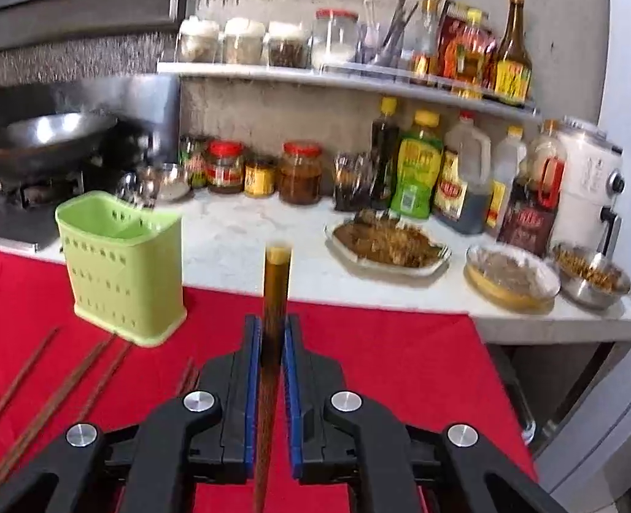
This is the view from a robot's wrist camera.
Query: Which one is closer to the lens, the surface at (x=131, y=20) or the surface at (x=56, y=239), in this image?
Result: the surface at (x=56, y=239)
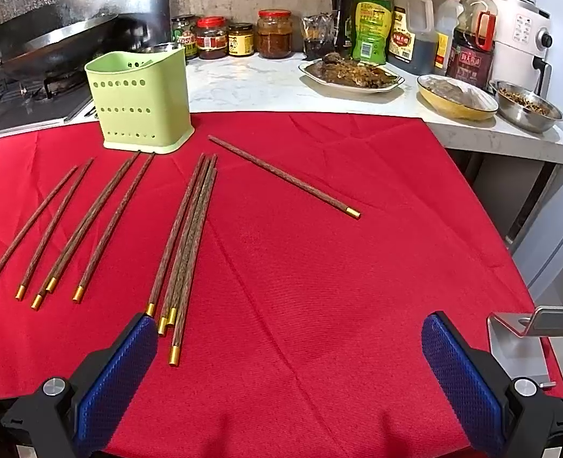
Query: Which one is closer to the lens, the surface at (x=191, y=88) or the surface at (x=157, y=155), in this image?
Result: the surface at (x=157, y=155)
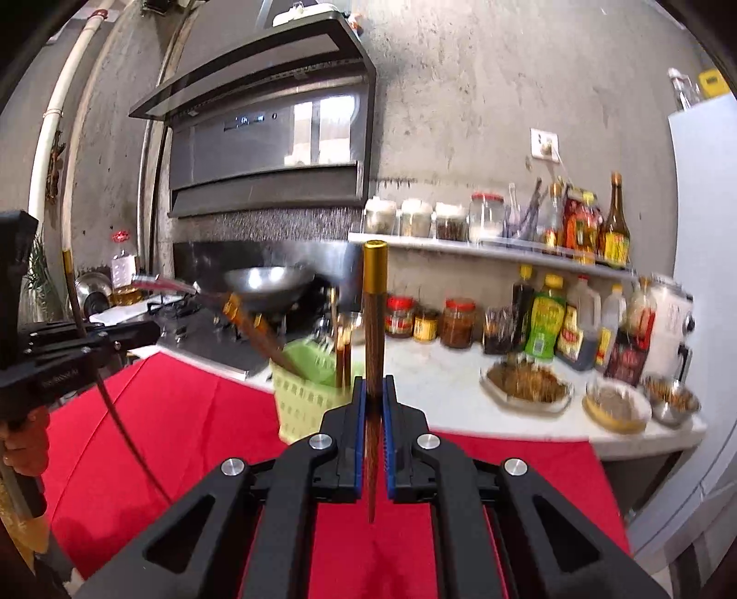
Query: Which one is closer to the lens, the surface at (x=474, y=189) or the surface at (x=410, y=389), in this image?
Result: the surface at (x=410, y=389)
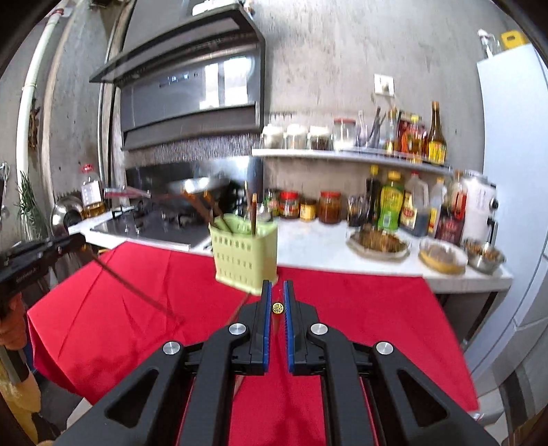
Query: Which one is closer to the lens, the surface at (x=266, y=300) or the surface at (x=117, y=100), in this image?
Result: the surface at (x=266, y=300)
